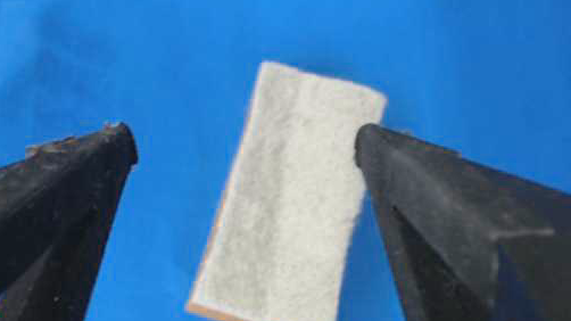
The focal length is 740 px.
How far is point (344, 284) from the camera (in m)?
0.314
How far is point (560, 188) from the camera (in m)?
0.331
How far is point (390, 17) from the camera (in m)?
0.363
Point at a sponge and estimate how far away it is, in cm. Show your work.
Pixel: (290, 203)
Edge pixels: (226, 187), (356, 221)
Span in pixels = sqrt((356 - 226)^2 + (221 - 187)^2) = 134 px
True span: about 5.5 cm
Depth = focal length * true span / span in pixels = 740 * 5.5 / 134 = 30.4 cm
